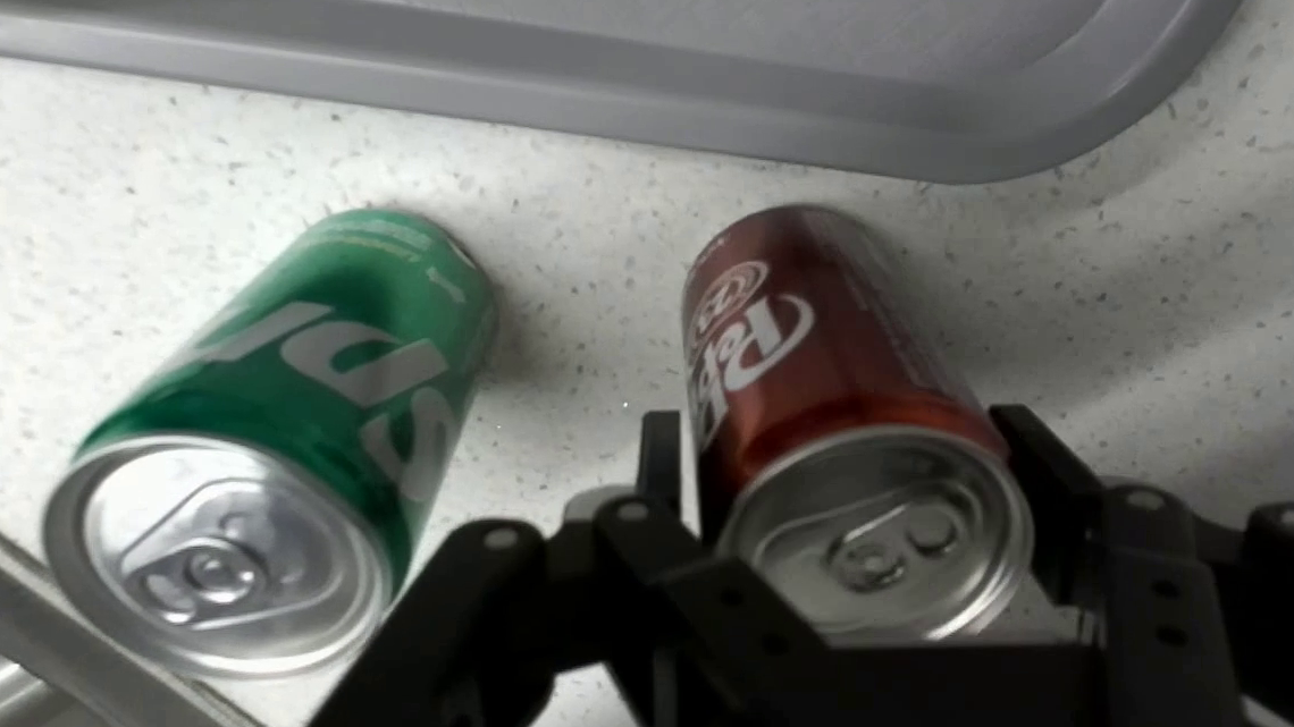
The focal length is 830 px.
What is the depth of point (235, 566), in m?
0.135
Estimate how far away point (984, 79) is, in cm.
20.1
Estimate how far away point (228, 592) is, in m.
0.137
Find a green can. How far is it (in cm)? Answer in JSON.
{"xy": [299, 375], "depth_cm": 13.9}
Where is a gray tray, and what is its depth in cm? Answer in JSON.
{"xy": [650, 92], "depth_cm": 18.7}
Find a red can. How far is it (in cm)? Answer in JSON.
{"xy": [829, 363], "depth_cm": 14.4}
